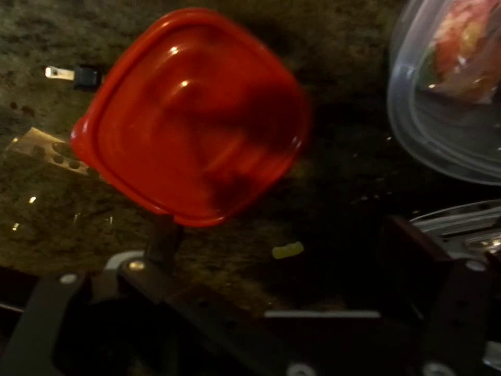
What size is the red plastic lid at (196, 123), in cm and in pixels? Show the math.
Actual size ≈ 15.7 cm
Edges: (138, 203), (258, 40)
Apparent size = √((258 − 138)² + (203 − 40)²) = 202 px
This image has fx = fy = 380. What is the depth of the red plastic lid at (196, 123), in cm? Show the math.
Distance = focal length × actual size / apparent size = 380 × 15.7 / 202 = 29.5 cm
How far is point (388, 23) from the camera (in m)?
0.27
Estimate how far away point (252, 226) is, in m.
0.37
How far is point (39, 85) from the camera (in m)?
0.29
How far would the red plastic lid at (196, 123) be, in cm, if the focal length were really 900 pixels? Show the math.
Distance = focal length × actual size / apparent size = 900 × 15.7 / 202 = 70.0 cm
